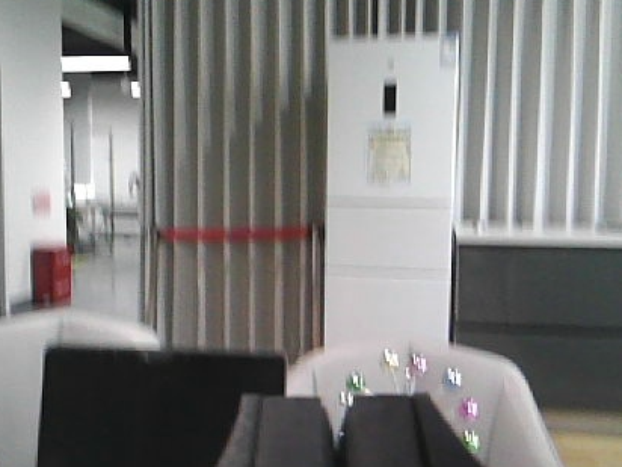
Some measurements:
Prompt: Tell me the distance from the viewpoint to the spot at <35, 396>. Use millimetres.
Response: 1302mm

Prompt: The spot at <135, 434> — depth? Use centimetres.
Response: 88.2cm

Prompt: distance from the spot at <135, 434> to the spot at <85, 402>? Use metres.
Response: 0.072m

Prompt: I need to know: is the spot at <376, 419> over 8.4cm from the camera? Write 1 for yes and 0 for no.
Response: 1

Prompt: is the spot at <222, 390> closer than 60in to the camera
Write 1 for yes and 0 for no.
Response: 1

